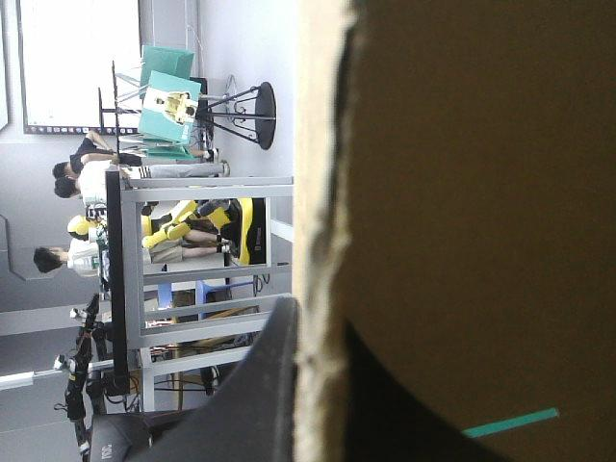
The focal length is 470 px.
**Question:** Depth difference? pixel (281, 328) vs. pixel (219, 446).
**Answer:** About 3.7 cm further away.

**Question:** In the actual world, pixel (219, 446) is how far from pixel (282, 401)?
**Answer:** Estimated: 1.4 cm.

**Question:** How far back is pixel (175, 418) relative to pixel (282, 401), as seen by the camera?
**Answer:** That's about 169.0 cm.

